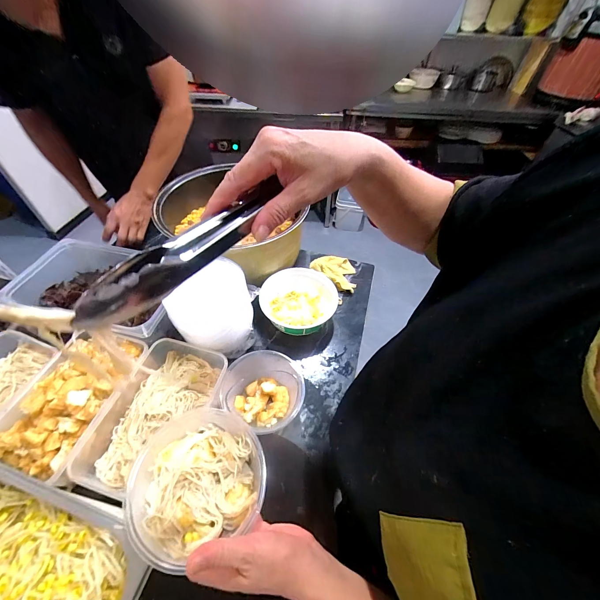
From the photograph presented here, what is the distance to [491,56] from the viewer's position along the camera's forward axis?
5.261 ft

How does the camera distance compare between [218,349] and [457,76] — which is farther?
[457,76]

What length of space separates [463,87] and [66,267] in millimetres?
2201

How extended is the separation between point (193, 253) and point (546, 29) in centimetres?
238.1

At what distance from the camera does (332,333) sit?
62.7 cm

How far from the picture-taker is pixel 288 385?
53.6cm

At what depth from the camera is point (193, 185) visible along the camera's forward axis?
741 millimetres

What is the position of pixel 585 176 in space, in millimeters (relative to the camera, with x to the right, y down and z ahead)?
(262, -113, 255)

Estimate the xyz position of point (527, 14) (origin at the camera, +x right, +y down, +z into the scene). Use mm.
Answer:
(1154, -1446, 1407)

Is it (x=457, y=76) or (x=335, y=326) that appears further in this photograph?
(x=457, y=76)

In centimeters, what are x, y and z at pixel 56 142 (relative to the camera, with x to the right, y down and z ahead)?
(-73.2, -47.3, 83.4)

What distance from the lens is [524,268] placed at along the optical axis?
31.8 centimetres

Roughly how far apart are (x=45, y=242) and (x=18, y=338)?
2.137m

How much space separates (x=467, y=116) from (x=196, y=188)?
1.864 metres

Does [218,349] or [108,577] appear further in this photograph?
[218,349]

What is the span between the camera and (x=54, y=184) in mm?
1742

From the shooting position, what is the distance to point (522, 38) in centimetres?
150.9

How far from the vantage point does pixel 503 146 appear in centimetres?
193.2

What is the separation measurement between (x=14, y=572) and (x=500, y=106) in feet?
8.544

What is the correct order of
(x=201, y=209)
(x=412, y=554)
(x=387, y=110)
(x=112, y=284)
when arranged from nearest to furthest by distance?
(x=112, y=284), (x=412, y=554), (x=201, y=209), (x=387, y=110)

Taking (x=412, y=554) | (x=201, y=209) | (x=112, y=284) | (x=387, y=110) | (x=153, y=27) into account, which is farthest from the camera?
(x=387, y=110)

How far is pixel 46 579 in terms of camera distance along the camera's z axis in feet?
1.023

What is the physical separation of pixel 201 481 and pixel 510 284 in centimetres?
42.4
